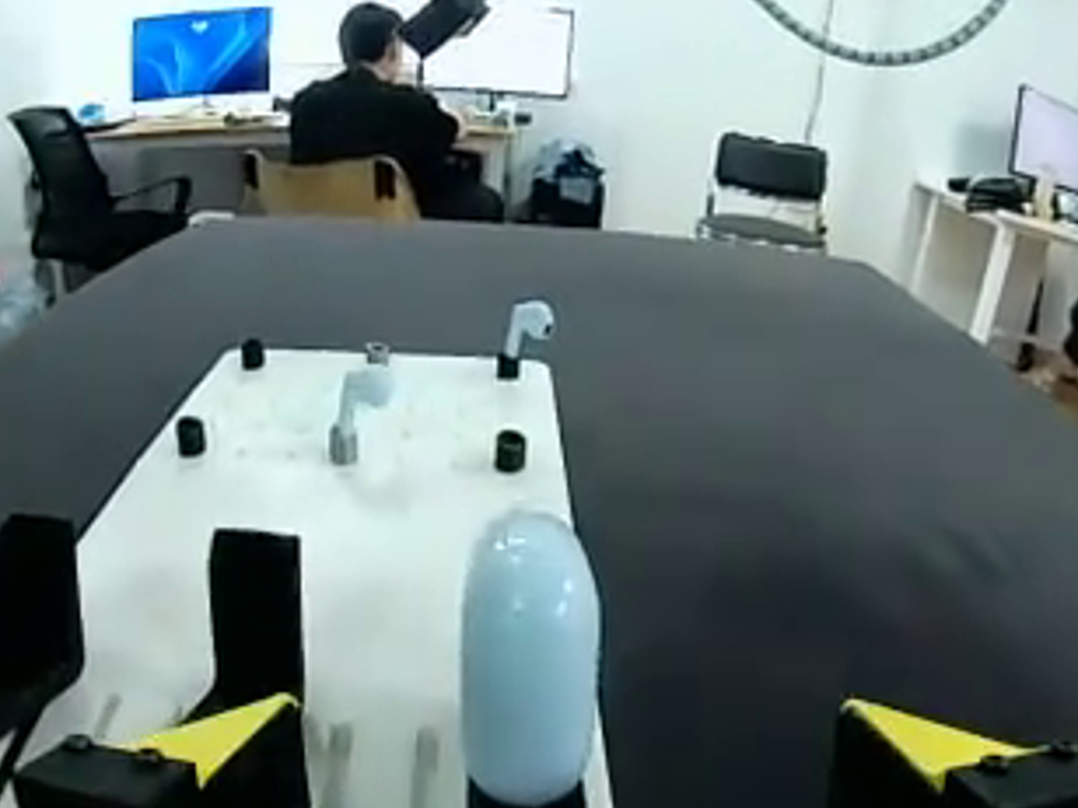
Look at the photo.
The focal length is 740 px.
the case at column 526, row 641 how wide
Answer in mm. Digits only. 22
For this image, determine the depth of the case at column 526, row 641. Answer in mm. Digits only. 110
